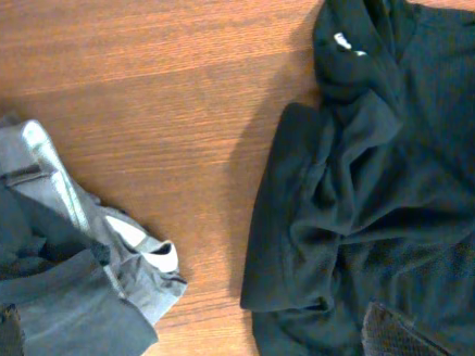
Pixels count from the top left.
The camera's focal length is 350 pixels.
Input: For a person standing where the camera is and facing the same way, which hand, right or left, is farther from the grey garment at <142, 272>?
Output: right
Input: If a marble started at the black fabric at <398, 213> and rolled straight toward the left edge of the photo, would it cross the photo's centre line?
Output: yes
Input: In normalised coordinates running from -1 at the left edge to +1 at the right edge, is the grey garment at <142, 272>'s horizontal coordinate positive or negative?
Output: negative
